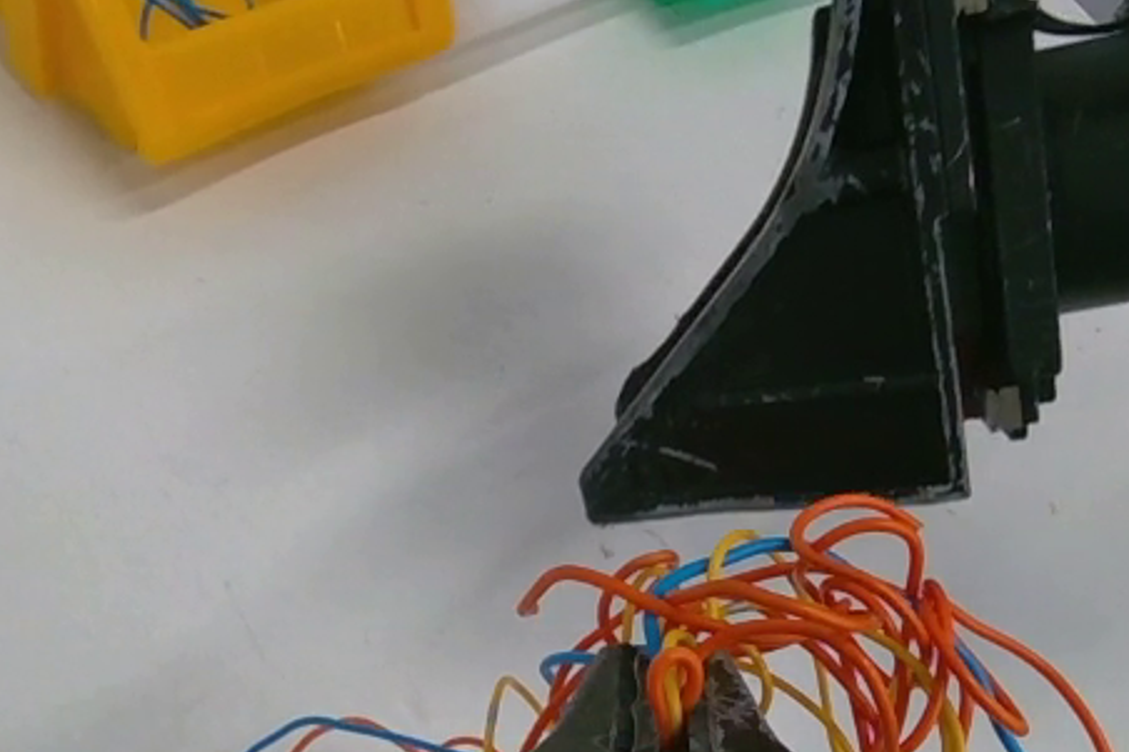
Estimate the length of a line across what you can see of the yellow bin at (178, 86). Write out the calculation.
Real span ≈ 12.6 cm
Edges: (8, 46), (445, 46)
Span in pixels = 445 − 8 = 437 px
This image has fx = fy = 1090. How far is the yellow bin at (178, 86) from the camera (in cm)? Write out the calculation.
Depth = focal length × real span ÷ span in pixels = 1090 × 12.6 ÷ 437 = 31.4 cm
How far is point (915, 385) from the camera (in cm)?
20.8
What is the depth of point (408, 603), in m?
0.299
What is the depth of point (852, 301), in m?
0.205
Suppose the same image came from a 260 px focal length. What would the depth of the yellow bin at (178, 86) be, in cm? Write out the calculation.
Depth = focal length × real span ÷ span in pixels = 260 × 12.6 ÷ 437 = 7.5 cm
